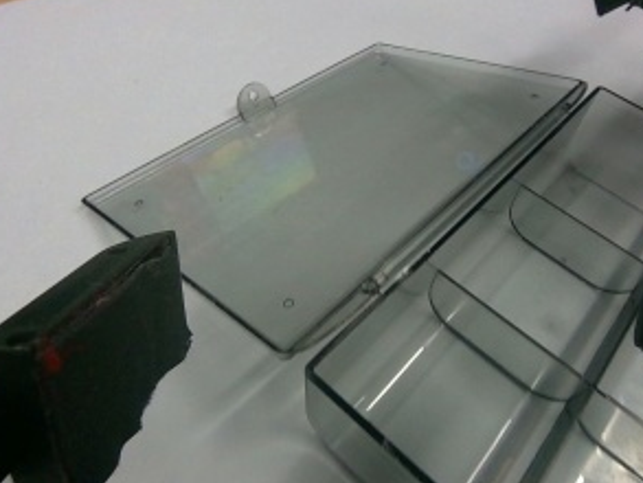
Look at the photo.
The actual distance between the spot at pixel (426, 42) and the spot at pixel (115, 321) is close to 0.278 m.
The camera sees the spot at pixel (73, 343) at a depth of 0.064 m.
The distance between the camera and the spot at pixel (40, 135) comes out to 0.226 m.
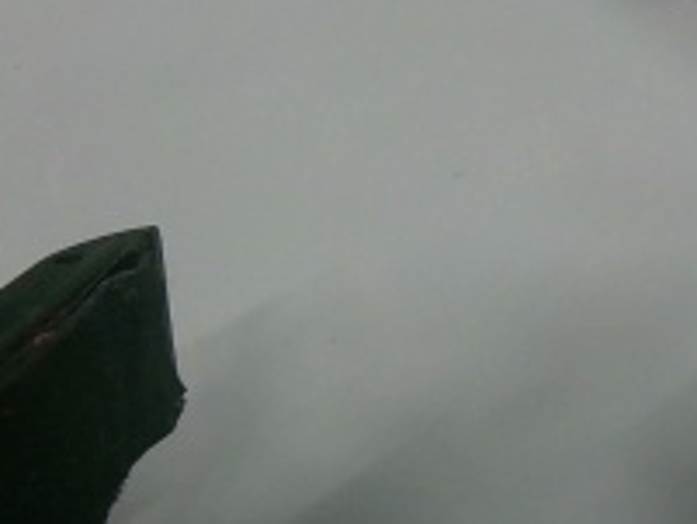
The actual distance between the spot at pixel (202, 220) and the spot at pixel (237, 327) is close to 0.028 m.
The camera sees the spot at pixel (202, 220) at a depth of 0.159 m.
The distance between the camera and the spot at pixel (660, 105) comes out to 0.158 m.
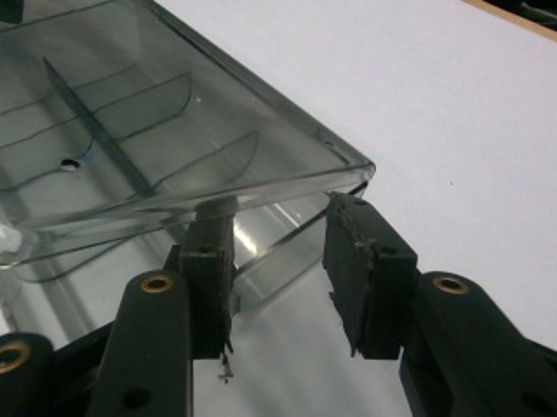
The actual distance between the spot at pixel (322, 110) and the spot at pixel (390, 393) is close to 0.162 m.
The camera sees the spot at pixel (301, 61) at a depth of 0.272 m.
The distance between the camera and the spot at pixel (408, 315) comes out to 0.077 m.
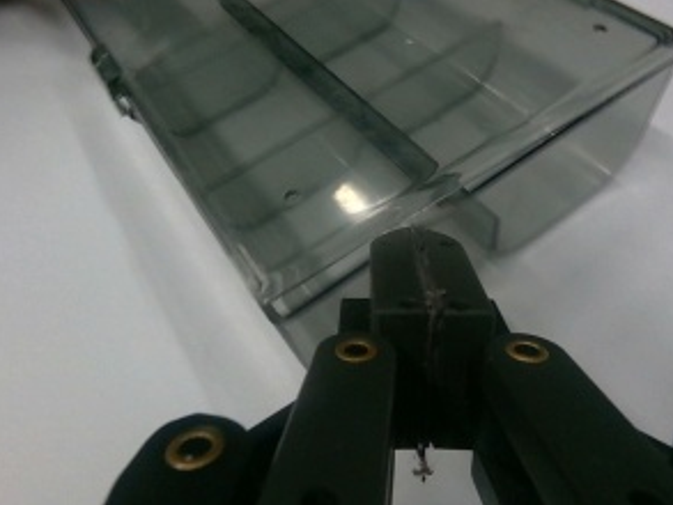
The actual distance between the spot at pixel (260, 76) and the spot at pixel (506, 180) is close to 0.134 m.
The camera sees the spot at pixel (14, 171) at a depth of 0.210 m.
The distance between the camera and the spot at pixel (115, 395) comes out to 0.147 m.
